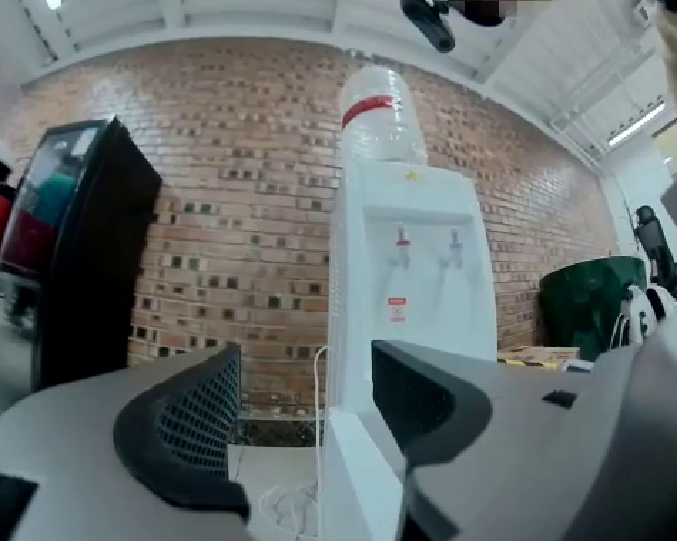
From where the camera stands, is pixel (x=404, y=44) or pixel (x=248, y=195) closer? pixel (x=248, y=195)
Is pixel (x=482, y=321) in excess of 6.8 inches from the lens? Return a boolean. True
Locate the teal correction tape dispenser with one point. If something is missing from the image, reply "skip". skip
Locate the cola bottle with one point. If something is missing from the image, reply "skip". skip
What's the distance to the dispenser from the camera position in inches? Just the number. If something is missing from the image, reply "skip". 15.6
